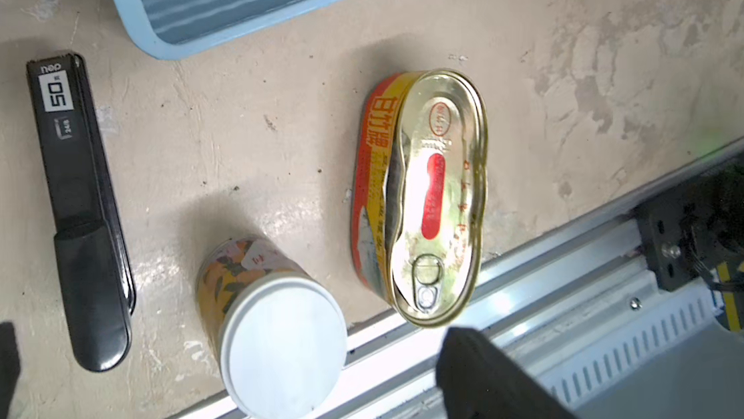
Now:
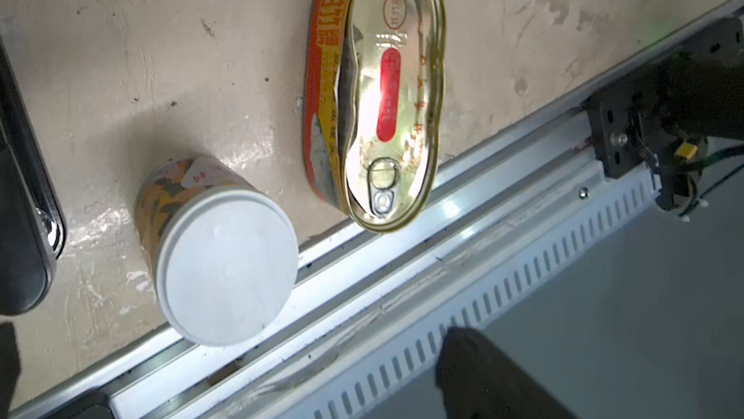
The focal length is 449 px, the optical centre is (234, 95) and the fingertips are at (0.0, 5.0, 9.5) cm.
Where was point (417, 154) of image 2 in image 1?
[460, 252]
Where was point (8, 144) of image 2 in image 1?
[105, 220]
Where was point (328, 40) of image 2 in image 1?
[377, 141]
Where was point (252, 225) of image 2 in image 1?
[307, 311]
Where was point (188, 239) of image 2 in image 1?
[250, 319]
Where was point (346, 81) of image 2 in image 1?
[393, 180]
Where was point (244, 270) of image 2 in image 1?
[297, 351]
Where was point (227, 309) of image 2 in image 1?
[281, 387]
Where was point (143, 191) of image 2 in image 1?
[205, 266]
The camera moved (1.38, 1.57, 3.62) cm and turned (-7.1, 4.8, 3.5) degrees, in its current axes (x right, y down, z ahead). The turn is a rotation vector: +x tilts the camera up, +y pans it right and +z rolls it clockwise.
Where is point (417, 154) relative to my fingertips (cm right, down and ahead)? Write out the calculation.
In image 1: (460, 252)
Lens distortion: small, but non-square pixels can throw off triangulation
Depth by eye ≈ 26.1 cm
Right of the camera ≈ 10.6 cm
Down from the camera ≈ 3.2 cm
Offset = (right, down, depth) - fingertips = (10.6, 3.2, 26.1) - (0.0, 5.0, 9.5) = (10.6, -1.8, 16.6) cm
Would closing now pinch that exact spot? no
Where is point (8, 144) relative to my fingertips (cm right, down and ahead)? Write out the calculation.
In image 1: (105, 220)
Lens distortion: small
Without the rotation = (105, 220) rotated by (7.1, -4.8, -3.5) degrees = (74, 173)
Disparity in x = 74 - 8 = 66 px
Pixels from centre = 74 - 234 = -160 px
Depth = (focal length * move right - pixels from centre * move ahead) / disparity = (449 * 1.38 - (-160) * 3.62) / 66 = (619.62 - (-579.2)) / 66 = 1198.82 / 66 = 18.2 cm
Right of the camera = (x - centre x) * depth / focal length = (8 - 234) * 18.2 / 449 = -9.2 cm
Down from the camera = (y - centre y) * depth / focal length = (144 - 95) * 18.2 / 449 = 2.0 cm
Offset = (right, down, depth) - fingertips = (-9.2, 2.0, 18.2) - (0.0, 5.0, 9.5) = (-9.2, -3.0, 8.7) cm
Would closing now pinch that exact spot? no
